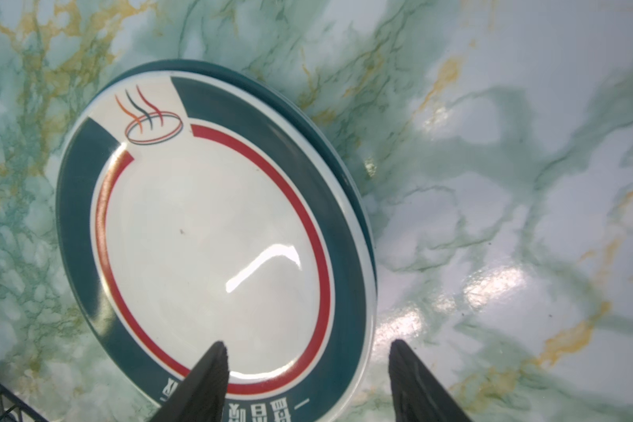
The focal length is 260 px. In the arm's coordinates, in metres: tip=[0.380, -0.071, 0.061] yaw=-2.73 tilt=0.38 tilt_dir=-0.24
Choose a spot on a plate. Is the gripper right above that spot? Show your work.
Plate: pixel (216, 241)
Going straight down, the gripper lands at: (322, 307)
Offset right in the picture: about -0.061 m
Offset up in the picture: about 0.019 m
Picture right, in the arm's axes = (cos(yaw), sin(yaw)) = (cos(-2.73), sin(-2.73)) = (-0.916, -0.400)
Picture up, in the arm's axes = (-sin(yaw), cos(yaw)) = (0.400, -0.916)
Move = offset right * picture right + offset up * picture up = -0.061 * (-0.916, -0.400) + 0.019 * (0.400, -0.916) = (0.063, 0.007) m
New position = tip + move = (0.380, -0.071) + (0.063, 0.007) = (0.443, -0.064) m
Distance to move = sqrt(0.063^2 + 0.007^2) = 0.063 m
Lined up (within 0.02 m)? 0.063 >= 0.02, so no
